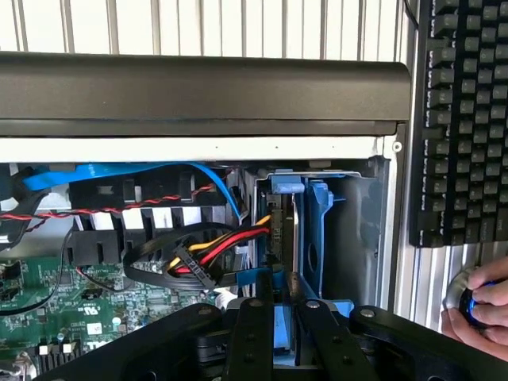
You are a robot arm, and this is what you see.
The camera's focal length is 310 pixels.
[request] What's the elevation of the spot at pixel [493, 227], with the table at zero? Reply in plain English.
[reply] Its height is 1.3 inches.
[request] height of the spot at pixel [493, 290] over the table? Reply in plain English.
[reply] Its height is 2.3 inches.
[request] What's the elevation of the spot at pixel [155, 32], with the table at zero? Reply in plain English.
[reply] Its height is 0.0 inches.
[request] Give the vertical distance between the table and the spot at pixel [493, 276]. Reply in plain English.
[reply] Its height is 2.0 inches.
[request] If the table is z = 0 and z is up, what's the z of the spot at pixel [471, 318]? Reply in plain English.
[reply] It's 1.2 inches up.
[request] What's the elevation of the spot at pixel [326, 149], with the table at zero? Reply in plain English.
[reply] It's 6.8 inches up.
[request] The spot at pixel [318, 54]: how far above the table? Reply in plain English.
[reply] It's 0.0 inches up.
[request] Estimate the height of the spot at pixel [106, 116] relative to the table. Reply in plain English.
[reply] Its height is 6.9 inches.
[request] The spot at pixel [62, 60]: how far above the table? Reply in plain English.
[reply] Its height is 6.8 inches.
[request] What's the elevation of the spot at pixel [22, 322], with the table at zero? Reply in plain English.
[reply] It's 1.0 inches up.
